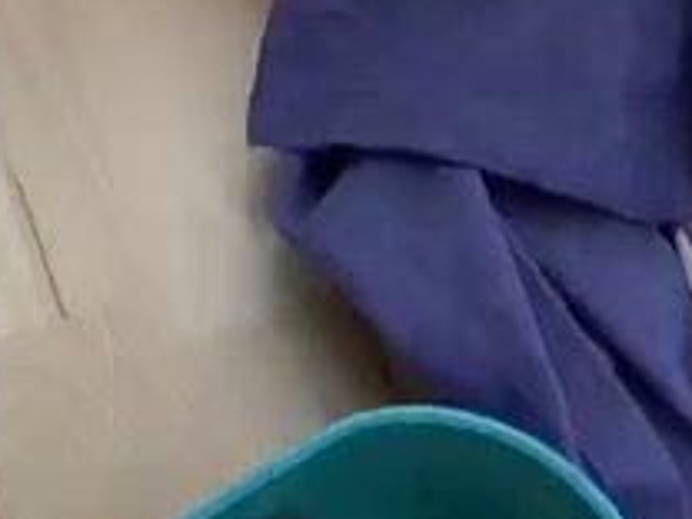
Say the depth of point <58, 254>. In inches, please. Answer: Estimated at 10.5 inches.
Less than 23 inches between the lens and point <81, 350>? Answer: Yep
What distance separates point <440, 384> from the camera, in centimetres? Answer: I'd estimate 20.9 centimetres.
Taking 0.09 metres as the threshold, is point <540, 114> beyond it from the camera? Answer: Yep
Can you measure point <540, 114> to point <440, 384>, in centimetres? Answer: Estimated: 5.8 centimetres.
